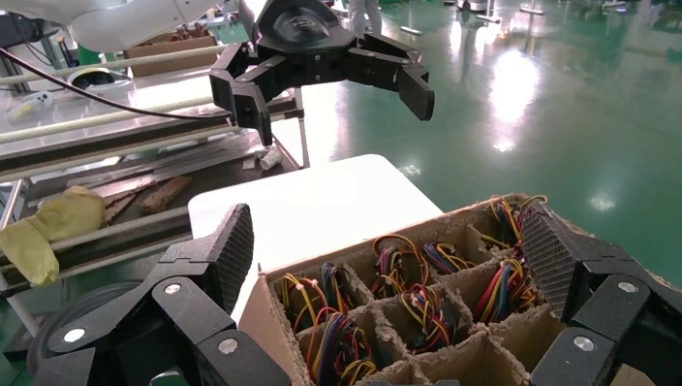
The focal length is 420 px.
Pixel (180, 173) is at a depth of 2.2 meters.
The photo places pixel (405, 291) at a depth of 0.5 meters.
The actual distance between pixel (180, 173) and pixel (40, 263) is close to 0.8 meters.
